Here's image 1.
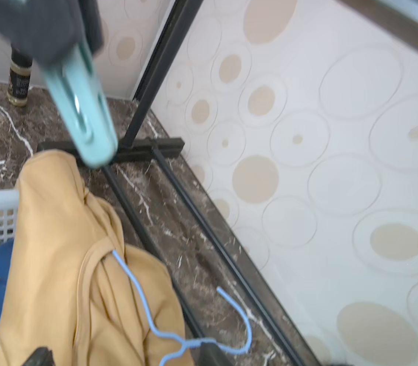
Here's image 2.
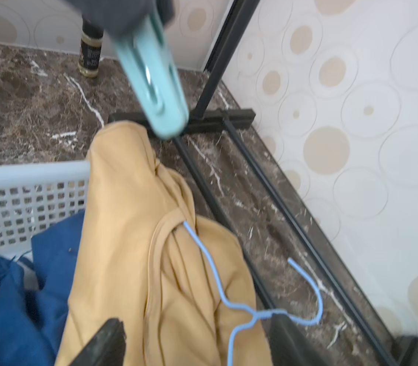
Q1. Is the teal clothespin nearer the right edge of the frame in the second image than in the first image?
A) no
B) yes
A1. B)

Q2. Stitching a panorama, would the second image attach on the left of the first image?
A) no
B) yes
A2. B)

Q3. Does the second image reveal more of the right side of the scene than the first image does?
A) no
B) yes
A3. A)

